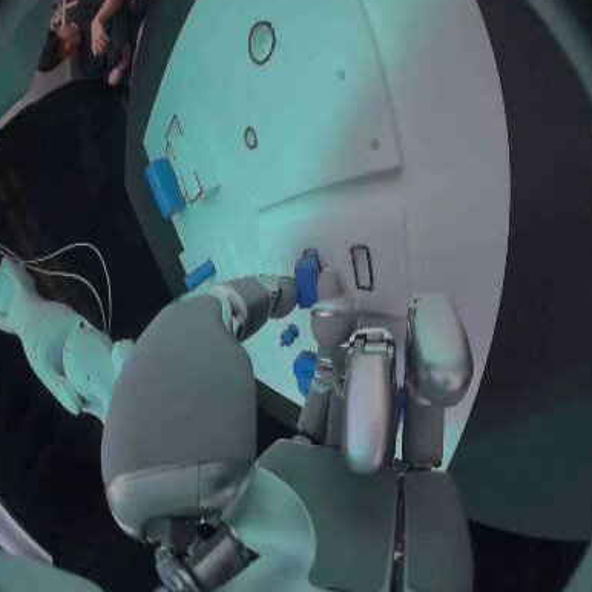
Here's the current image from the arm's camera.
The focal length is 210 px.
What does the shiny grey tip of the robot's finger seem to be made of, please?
Metal or smooth plastic
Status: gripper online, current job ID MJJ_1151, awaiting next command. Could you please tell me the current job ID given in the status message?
MJJ_1151
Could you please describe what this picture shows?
A grey robotic hand is reaching over a pale board with dark outlined shapes and several blue objects on it, while part of a person is visible in the top left corner.
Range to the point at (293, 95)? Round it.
9 centimetres
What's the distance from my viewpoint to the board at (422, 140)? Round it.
7 centimetres
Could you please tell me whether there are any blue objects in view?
Yes, there are several.
